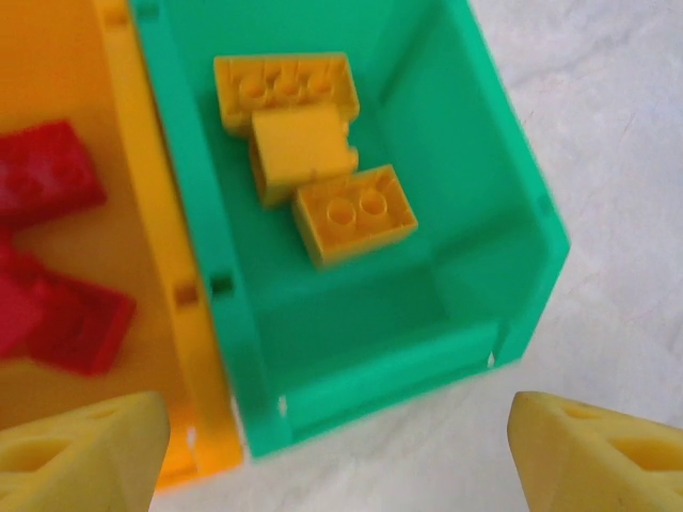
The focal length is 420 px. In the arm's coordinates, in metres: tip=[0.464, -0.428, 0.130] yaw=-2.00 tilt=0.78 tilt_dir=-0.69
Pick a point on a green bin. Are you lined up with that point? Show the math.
Green bin: at (395, 363)
Where the gripper would land, going straight down: (300, 405)
Gap right in the image ≈ 0.035 m
Gap up in the image ≈ 0.014 m
Image right, in the arm's axes = (cos(yaw), sin(yaw)) = (cos(-2.00), sin(-2.00)) = (-0.416, -0.909)
Image up, in the arm's axes = (-sin(yaw), cos(yaw)) = (0.909, -0.416)
Move = gap right · image right + gap up · image up = 0.035 · (-0.416, -0.909) + 0.014 · (0.909, -0.416) = (-0.002, -0.038) m
New position = tip + move = (0.464, -0.428) + (-0.002, -0.038) = (0.462, -0.466) m
Length of the move = √((-0.002)² + (-0.038)²) = 0.038 m
Lined up (within 0.02 m)? 0.038 ≥ 0.02, so no
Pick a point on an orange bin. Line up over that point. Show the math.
Orange bin: at (139, 160)
Where the gripper would land, going straight down: (300, 405)
Gap right in the image ≈ -0.052 m
Gap up in the image ≈ 0.068 m
Image right, in the arm's axes = (cos(yaw), sin(yaw)) = (cos(-2.00), sin(-2.00)) = (-0.416, -0.909)
Image up, in the arm's axes = (-sin(yaw), cos(yaw)) = (0.909, -0.416)
Move = gap right · image right + gap up · image up = -0.052 · (-0.416, -0.909) + 0.068 · (0.909, -0.416) = (0.083, 0.019) m
New position = tip + move = (0.464, -0.428) + (0.083, 0.019) = (0.547, -0.409) m
Length of the move = √(0.083² + 0.019²) = 0.085 m
Lined up to begin with (within 0.02 m)? 0.085 ≥ 0.02, so no
